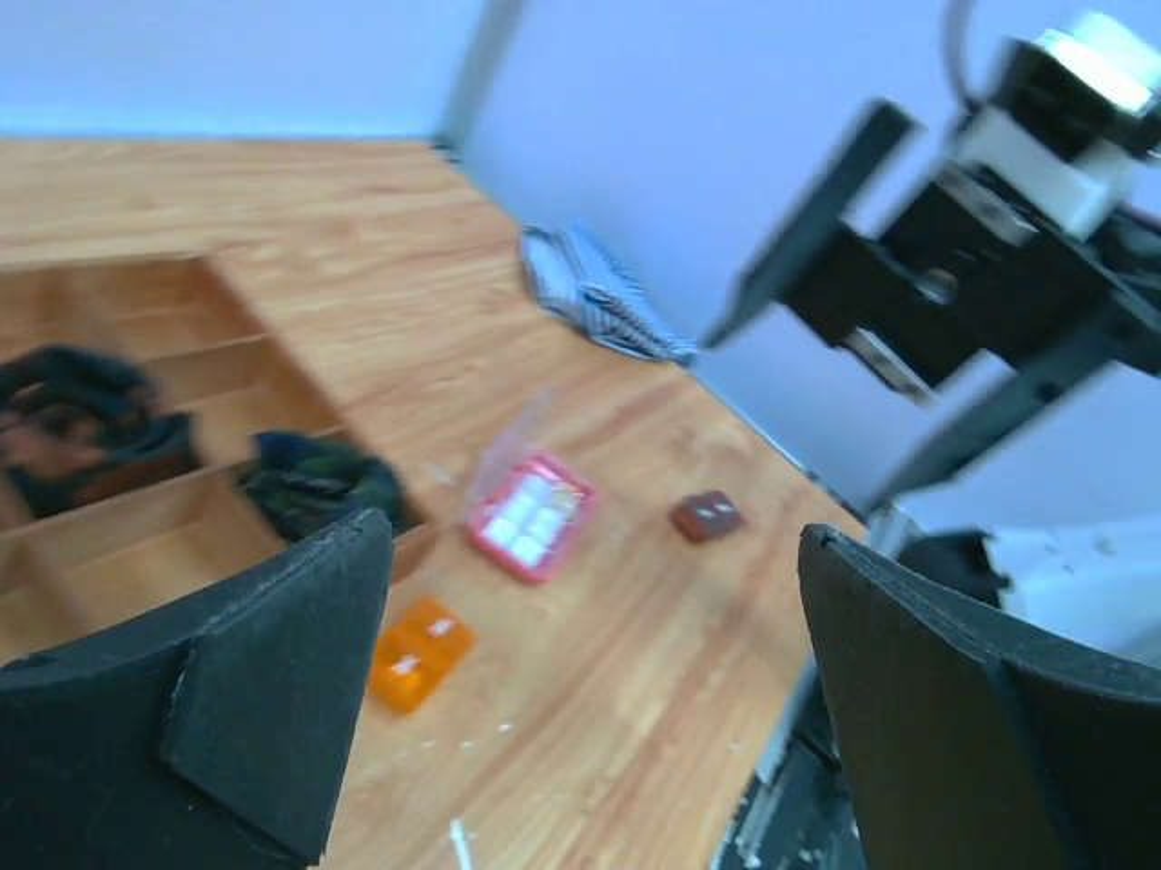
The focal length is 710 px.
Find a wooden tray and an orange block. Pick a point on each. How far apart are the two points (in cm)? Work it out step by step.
Wooden tray: at (86, 570), depth ≈ 34.3 cm
Orange block: at (429, 642), depth ≈ 38.6 cm
Offset across the image ≈ 16.6 cm
Depth offset = 38.6 − 34.3 = 4.3 cm
Total distance = √(offset across the image² + depth offset²) = √(16.6² + 4.3²) = 17.1 cm
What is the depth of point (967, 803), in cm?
7.9
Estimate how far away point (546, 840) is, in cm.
36.6
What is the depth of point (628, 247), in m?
0.89
